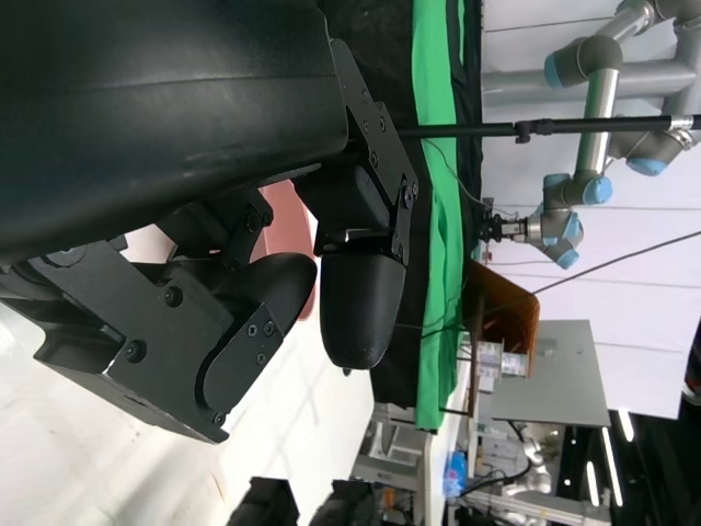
From the camera, the point at (665, 66) is more distant than the point at (221, 355) by 120.1 cm.
Taking depth into account, the point at (2, 367) and the point at (221, 355) are 20.6 cm apart.
Measured in 3D, the distance from the point at (682, 44) to the point at (560, 382) is 107.5 cm.
The range from the camera to the point at (560, 382) is 135.8 cm.
